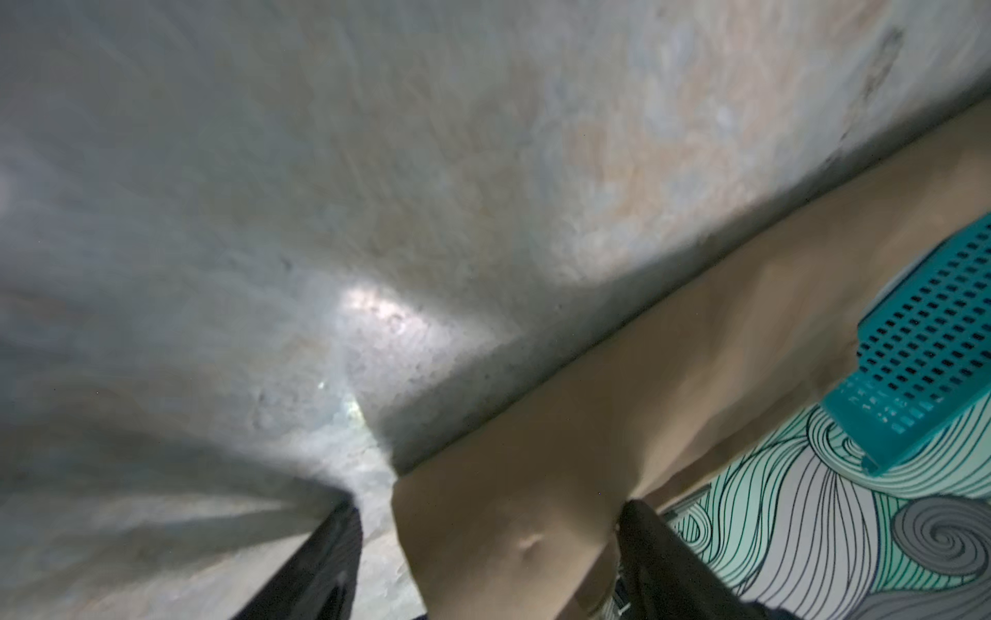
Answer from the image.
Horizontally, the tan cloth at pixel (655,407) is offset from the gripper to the right.
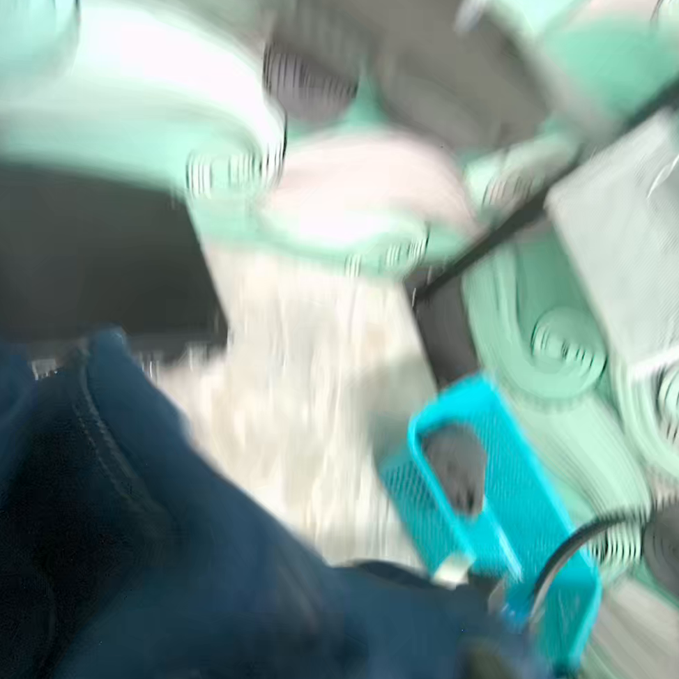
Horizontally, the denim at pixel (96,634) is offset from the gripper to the left.
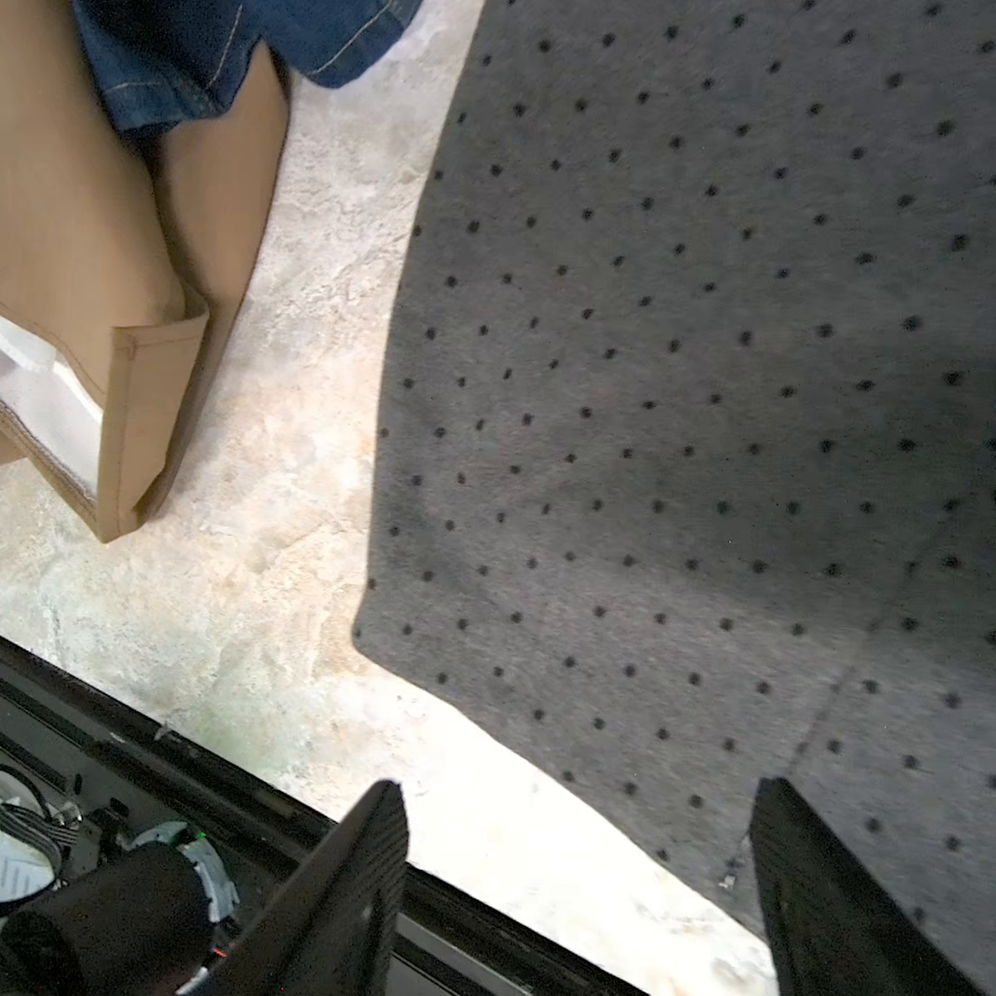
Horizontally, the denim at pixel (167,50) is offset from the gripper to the left.
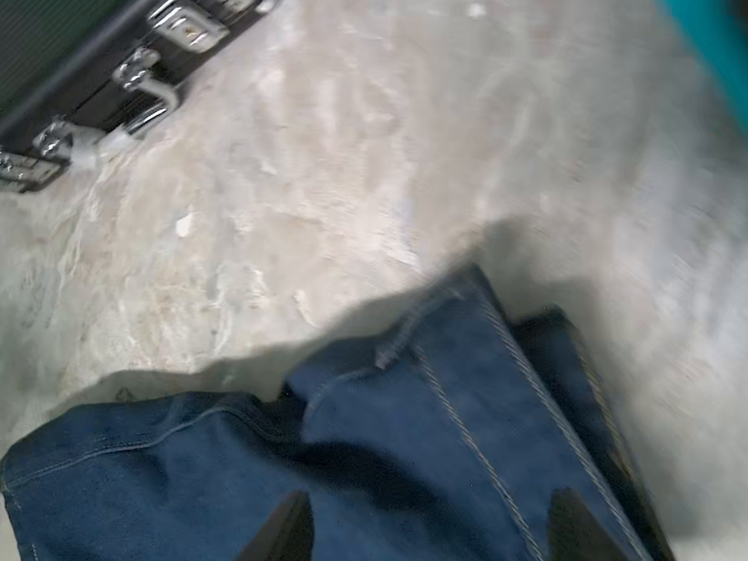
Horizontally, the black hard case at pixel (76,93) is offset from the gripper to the left.
